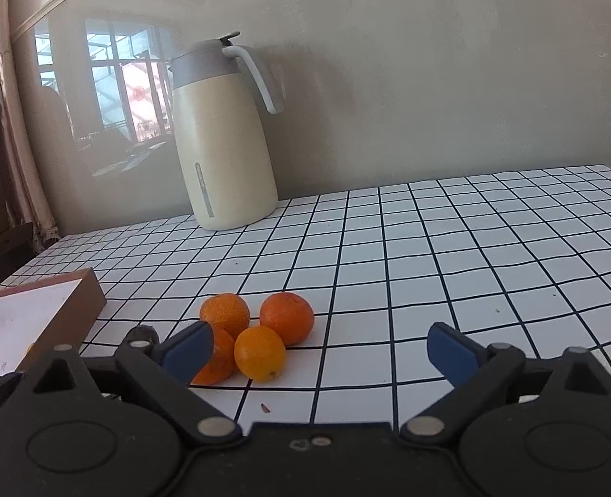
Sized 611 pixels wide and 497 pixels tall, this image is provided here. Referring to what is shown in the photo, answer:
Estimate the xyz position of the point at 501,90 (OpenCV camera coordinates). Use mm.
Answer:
(310, -253, 465)

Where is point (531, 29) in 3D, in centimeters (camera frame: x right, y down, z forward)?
(36.2, -35.4, 40.7)

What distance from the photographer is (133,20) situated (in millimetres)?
511

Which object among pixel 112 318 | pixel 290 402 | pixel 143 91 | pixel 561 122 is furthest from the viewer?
pixel 143 91

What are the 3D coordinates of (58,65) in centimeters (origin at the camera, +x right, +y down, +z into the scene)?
(-55.4, -39.8, 56.7)

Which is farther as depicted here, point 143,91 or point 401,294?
point 143,91

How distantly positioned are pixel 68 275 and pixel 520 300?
45.4cm

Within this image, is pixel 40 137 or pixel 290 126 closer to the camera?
pixel 290 126

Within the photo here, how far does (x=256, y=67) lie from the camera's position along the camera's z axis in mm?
417

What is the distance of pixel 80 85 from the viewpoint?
58.2 cm

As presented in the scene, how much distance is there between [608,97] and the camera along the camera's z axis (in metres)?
0.413

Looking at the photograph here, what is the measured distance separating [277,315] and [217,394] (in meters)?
0.068

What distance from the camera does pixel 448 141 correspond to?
1.700 ft

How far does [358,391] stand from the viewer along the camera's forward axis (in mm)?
199

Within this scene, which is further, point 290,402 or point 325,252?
point 325,252

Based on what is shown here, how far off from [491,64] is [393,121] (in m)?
0.192

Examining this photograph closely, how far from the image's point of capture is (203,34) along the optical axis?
0.510m

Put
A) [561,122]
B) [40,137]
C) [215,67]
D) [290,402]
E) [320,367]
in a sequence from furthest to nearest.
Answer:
[40,137] > [561,122] > [215,67] > [320,367] > [290,402]

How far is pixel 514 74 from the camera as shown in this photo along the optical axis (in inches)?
17.62

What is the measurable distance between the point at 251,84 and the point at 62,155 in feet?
1.671

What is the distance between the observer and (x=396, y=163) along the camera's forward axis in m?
0.550

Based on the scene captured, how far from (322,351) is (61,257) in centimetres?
58.1

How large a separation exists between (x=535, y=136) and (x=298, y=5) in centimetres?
44.3
